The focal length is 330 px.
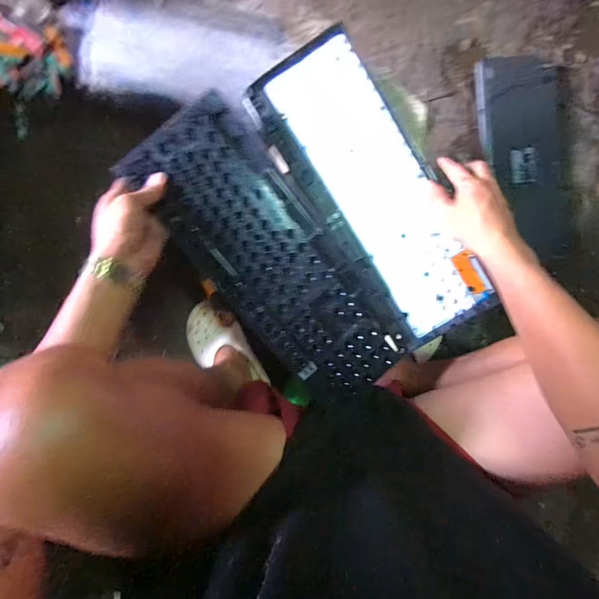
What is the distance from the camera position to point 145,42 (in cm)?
67.7

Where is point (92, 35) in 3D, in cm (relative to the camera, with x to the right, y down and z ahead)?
(-41.5, -52.7, 66.2)

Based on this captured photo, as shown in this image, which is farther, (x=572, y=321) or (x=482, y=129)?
(x=482, y=129)

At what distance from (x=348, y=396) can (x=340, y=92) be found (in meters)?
0.434

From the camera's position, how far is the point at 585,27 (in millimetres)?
729

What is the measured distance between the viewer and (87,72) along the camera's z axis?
666 mm

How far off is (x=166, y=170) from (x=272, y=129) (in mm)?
167

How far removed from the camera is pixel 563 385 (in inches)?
13.31

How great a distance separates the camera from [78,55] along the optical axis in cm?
66.2

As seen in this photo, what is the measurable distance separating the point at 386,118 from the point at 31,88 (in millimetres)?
698

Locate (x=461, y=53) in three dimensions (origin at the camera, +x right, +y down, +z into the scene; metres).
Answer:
(0.355, -0.537, 0.723)

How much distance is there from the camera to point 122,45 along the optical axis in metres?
0.667

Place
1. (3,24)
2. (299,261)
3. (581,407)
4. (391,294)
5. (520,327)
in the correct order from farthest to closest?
(3,24), (391,294), (299,261), (520,327), (581,407)

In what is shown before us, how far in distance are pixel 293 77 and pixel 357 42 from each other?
0.355 meters

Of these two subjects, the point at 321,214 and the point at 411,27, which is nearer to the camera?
the point at 321,214

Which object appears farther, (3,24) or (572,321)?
(3,24)

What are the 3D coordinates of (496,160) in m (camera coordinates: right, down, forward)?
(0.415, -0.294, 0.699)

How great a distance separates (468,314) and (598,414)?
0.660 feet

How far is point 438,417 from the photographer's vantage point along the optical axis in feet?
1.623

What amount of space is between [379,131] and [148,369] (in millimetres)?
429

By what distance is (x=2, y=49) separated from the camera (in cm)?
64.4

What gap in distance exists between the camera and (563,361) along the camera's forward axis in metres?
0.337

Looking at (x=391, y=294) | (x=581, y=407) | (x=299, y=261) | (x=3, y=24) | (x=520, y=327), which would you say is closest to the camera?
(x=581, y=407)
